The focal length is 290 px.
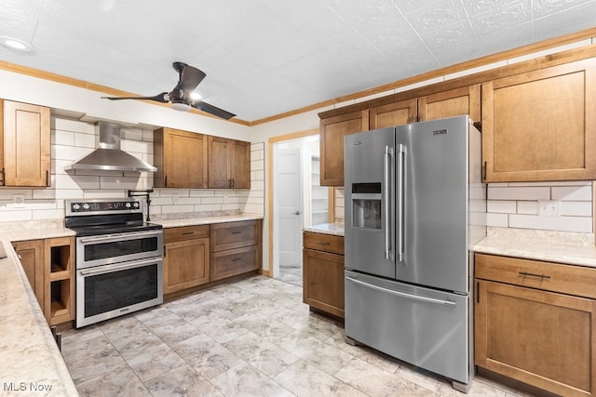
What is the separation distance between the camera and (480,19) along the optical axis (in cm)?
192

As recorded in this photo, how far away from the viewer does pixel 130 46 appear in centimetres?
224

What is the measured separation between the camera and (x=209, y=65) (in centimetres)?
256

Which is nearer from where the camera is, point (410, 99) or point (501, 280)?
point (501, 280)

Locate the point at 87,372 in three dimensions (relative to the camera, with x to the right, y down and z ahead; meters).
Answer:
(-1.51, 1.24, 2.05)

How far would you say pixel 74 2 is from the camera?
5.70 ft

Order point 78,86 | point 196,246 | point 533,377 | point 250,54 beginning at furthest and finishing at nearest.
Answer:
point 196,246, point 78,86, point 250,54, point 533,377

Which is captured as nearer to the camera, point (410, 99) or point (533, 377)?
point (533, 377)

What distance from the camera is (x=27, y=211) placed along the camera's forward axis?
2.84 m

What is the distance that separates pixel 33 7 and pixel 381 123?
2.63m

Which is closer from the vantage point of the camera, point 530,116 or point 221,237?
point 530,116

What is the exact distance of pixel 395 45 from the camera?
7.32 ft

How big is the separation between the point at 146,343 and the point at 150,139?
8.08 feet

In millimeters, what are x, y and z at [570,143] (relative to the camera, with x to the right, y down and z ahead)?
(1772, -357, 1864)

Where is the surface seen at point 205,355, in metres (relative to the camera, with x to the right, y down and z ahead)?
(-0.73, 1.25, 2.27)

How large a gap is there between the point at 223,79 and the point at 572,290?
3149 millimetres

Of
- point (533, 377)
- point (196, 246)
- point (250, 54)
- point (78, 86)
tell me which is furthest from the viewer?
point (196, 246)

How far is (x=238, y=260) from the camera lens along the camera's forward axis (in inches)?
162

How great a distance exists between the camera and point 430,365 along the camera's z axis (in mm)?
1972

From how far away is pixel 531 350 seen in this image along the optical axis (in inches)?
69.8

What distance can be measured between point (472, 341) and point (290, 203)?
3.49m

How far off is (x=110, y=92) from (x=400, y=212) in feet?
10.6

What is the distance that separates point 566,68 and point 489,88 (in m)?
0.42
